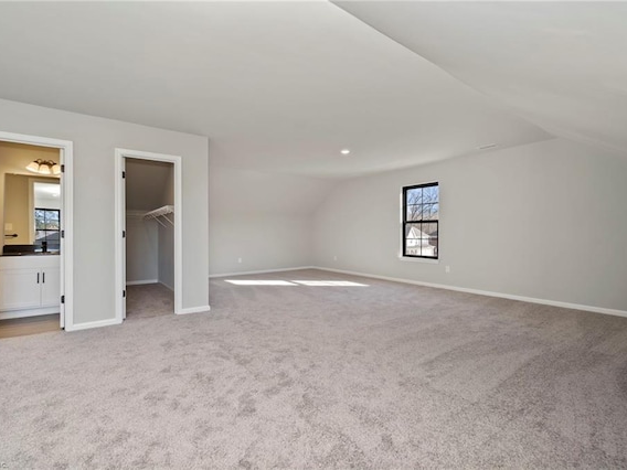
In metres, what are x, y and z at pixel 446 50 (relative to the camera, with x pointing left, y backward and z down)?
(-0.76, -1.77, -1.05)

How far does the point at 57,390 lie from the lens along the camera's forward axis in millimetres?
2185

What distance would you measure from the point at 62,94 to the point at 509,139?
5.30m

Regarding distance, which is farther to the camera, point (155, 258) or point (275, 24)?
point (155, 258)

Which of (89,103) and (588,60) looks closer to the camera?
(588,60)

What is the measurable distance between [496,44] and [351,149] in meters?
3.56

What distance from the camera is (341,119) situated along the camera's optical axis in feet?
12.0

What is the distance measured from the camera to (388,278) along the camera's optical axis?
22.6ft

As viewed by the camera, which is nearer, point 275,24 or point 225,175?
point 275,24

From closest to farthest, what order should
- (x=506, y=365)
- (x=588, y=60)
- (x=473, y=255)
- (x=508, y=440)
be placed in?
(x=588, y=60) → (x=508, y=440) → (x=506, y=365) → (x=473, y=255)

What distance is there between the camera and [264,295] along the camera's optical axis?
534 cm

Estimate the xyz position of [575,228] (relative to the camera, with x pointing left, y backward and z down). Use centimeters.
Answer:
(-361, -425, -8)

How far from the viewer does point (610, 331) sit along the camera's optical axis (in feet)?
10.7

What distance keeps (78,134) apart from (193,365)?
2.88m

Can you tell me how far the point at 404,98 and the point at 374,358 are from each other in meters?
2.42

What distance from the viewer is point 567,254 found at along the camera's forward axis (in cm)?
432

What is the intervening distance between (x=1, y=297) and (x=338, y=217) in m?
6.33

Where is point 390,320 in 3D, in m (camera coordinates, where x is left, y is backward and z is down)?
(-0.92, -3.77, 1.03)

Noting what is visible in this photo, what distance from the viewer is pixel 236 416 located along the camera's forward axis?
1.84m

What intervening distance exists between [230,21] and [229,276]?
249 inches

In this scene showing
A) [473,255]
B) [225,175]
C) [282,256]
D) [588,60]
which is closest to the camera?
[588,60]

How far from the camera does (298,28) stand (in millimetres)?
1955

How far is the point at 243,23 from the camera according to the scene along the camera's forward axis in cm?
192
